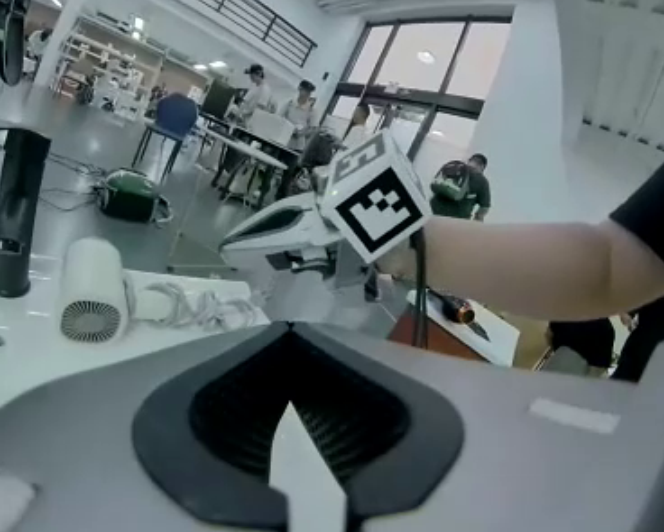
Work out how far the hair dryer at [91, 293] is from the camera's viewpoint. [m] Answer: 0.191
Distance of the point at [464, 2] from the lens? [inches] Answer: 113.5
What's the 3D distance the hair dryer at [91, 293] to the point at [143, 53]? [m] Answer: 5.402
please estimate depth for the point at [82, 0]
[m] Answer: 1.759
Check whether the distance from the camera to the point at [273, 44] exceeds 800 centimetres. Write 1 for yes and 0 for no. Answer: 0
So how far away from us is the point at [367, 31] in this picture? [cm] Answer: 445.9
